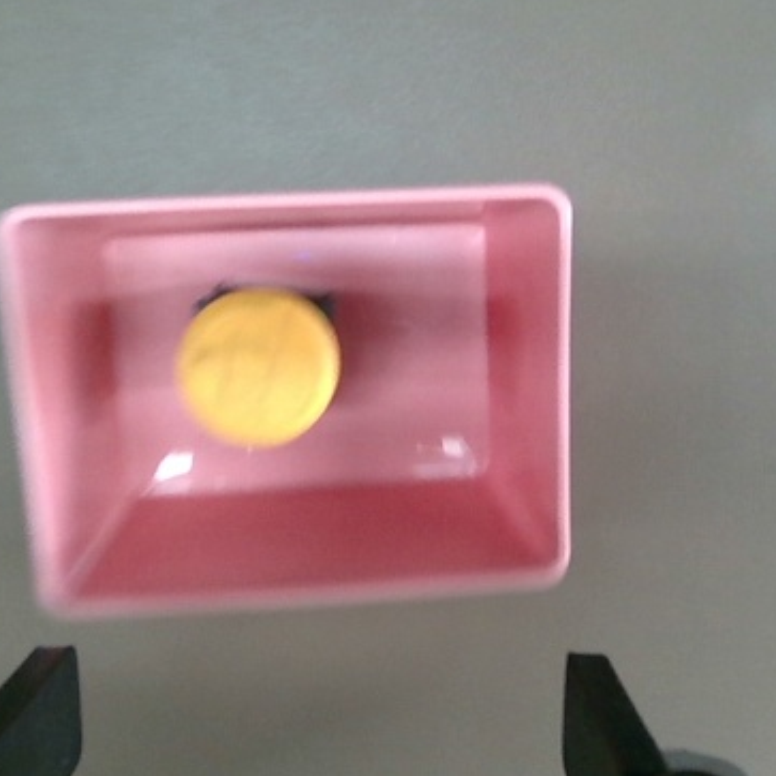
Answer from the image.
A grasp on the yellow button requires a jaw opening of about 4 cm.
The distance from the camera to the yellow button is 21 cm.
